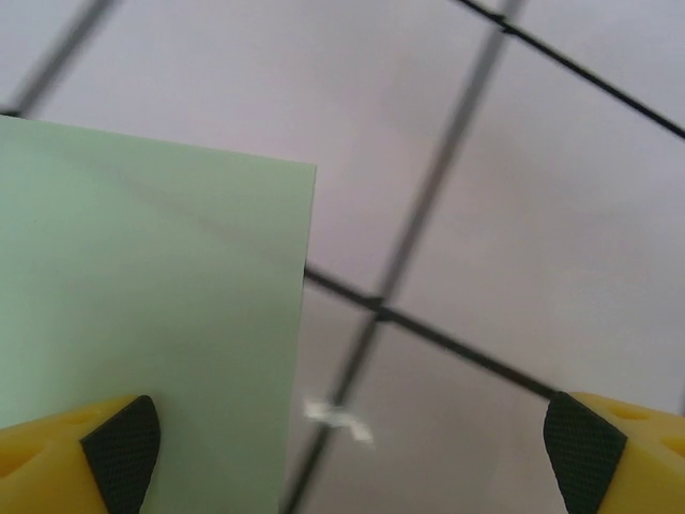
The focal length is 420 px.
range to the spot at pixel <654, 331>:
12.7cm
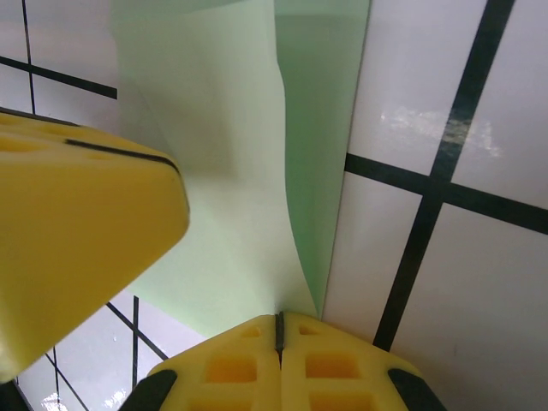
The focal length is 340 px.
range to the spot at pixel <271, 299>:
9.7cm
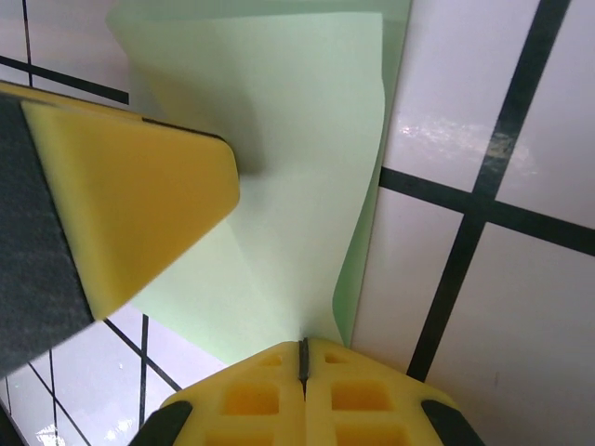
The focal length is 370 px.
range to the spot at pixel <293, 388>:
6.7cm
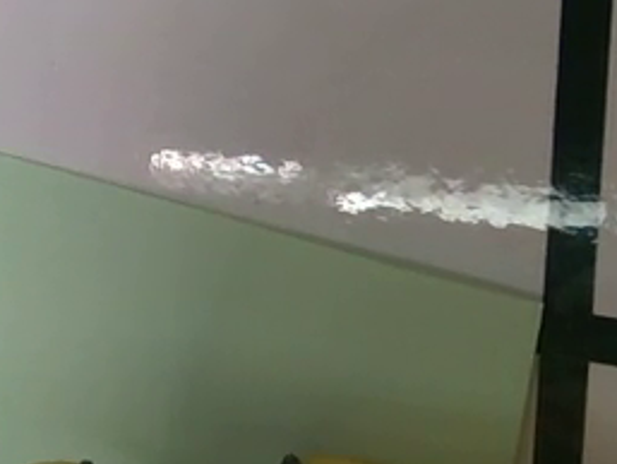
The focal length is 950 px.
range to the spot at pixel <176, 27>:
9.6cm
